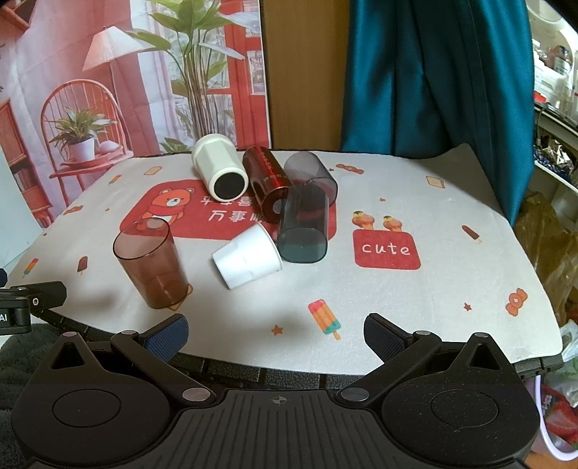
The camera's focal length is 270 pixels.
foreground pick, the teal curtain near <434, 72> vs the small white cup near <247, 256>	small white cup
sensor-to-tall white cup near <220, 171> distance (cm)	41.1
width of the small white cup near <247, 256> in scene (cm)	6.8
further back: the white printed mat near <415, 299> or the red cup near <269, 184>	red cup
